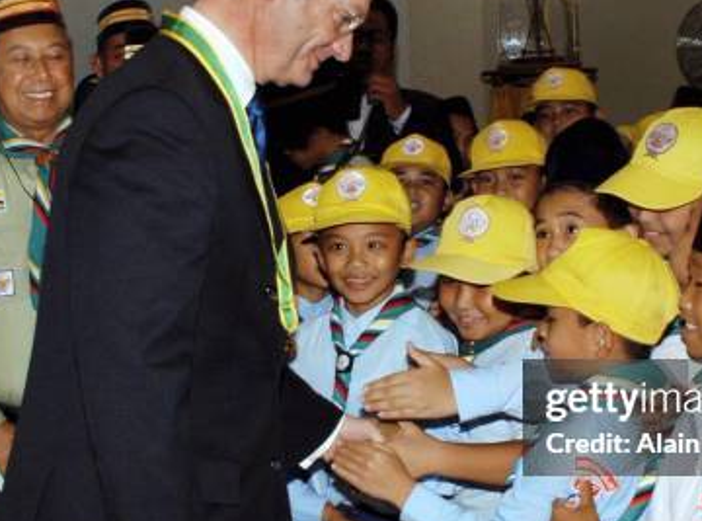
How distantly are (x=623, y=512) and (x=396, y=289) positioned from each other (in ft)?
3.23

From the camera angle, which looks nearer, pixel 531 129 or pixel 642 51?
pixel 531 129

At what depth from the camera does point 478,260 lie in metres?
3.23

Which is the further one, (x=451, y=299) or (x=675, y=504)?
(x=451, y=299)

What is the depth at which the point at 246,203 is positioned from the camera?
2.04 metres

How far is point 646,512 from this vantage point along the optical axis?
258cm

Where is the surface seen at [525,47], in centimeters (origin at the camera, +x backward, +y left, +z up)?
(-603, -75, 91)

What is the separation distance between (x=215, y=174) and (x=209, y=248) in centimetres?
10

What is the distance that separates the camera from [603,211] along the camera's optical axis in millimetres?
3418

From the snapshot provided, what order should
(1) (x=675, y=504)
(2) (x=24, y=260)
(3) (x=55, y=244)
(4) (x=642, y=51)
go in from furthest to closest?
1. (4) (x=642, y=51)
2. (2) (x=24, y=260)
3. (1) (x=675, y=504)
4. (3) (x=55, y=244)

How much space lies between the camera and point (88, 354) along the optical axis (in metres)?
1.90

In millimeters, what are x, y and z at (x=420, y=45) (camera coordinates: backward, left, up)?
(-8085, -396, 1226)

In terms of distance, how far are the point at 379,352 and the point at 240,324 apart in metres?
1.22

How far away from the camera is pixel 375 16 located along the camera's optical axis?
5.68 metres

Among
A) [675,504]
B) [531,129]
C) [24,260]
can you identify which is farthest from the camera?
[531,129]

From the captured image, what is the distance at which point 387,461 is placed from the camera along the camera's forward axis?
8.59 ft

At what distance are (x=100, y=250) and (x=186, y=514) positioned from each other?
1.22ft

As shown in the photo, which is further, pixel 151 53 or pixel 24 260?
pixel 24 260

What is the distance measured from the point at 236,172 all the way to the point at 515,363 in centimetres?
108

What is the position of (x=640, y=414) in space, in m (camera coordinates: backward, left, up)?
(-2.64, -0.54, -0.29)

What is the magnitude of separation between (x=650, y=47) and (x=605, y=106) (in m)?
0.42

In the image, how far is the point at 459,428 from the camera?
10.3ft

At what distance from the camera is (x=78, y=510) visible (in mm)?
2037
